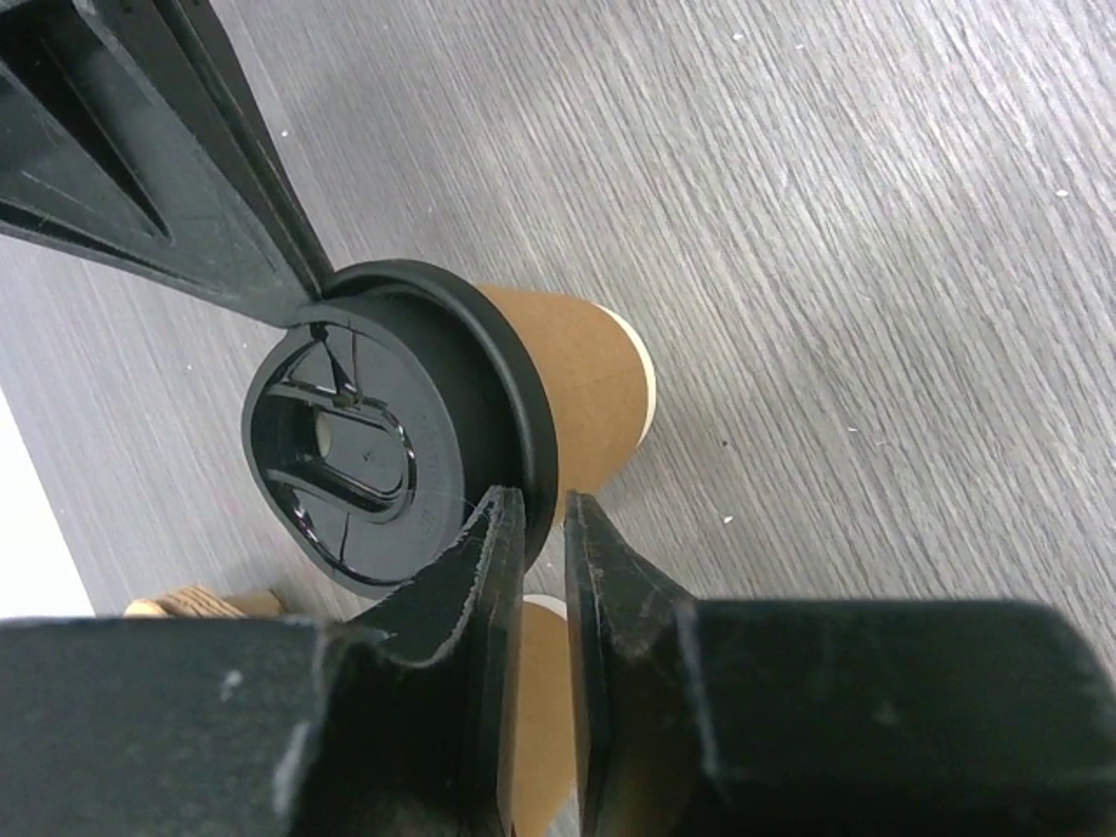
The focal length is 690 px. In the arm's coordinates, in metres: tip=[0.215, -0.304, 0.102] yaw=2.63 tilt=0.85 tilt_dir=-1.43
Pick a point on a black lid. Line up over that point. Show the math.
Black lid: at (396, 405)
Spot straight below the gripper: (704, 426)
Offset right in the image ≈ -0.026 m
Offset up in the image ≈ 0.022 m
Image right, in the arm's axes = (cos(yaw), sin(yaw)) = (cos(2.63), sin(2.63)) = (-0.872, 0.490)
Image up, in the arm's axes = (-sin(yaw), cos(yaw)) = (-0.490, -0.872)
Move = offset right · image right + offset up · image up = -0.026 · (-0.872, 0.490) + 0.022 · (-0.490, -0.872) = (0.012, -0.032) m
New position = tip + move = (0.215, -0.304) + (0.012, -0.032) = (0.227, -0.336) m
Distance to move = √(0.012² + (-0.032)²) = 0.034 m
Lined up already (within 0.02 m)? 0.034 ≥ 0.02, so no
